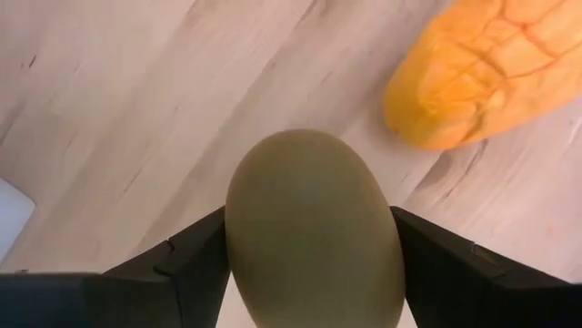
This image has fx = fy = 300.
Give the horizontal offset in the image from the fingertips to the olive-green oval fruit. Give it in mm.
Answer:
Left 3mm
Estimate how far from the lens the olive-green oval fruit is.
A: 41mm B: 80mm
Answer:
B
